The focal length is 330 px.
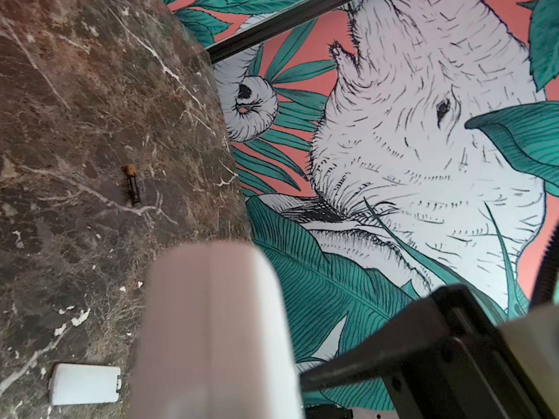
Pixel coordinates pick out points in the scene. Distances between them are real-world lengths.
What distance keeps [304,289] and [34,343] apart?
68.3 centimetres

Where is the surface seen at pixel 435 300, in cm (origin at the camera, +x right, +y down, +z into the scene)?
(7.8, 4.4, 18.5)

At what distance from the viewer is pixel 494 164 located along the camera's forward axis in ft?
2.537

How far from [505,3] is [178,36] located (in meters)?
0.683

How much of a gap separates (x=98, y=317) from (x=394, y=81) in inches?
30.43

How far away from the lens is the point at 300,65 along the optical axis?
2.800 ft

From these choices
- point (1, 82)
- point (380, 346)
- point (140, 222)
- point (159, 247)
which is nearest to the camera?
point (380, 346)

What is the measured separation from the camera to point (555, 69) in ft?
2.476

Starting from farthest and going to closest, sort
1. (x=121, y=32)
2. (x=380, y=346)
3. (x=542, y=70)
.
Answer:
(x=542, y=70) > (x=121, y=32) > (x=380, y=346)

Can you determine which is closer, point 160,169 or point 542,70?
point 160,169

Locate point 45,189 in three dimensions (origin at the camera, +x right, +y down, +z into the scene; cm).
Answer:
(-19.0, -1.6, 24.5)

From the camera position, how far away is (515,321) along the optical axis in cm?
15.6

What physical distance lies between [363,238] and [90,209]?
651 millimetres

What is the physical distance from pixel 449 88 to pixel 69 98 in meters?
0.764

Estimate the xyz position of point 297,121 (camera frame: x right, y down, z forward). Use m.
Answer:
(0.037, -0.206, 0.854)

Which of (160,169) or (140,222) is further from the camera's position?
(160,169)

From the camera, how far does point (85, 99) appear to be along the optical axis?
0.320m

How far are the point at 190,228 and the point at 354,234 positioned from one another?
0.461 m

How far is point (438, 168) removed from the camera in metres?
0.793

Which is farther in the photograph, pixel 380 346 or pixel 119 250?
pixel 119 250

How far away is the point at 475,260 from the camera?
2.559 ft

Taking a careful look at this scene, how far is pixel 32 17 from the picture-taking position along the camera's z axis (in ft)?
0.903

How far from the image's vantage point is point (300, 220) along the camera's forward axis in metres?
0.849
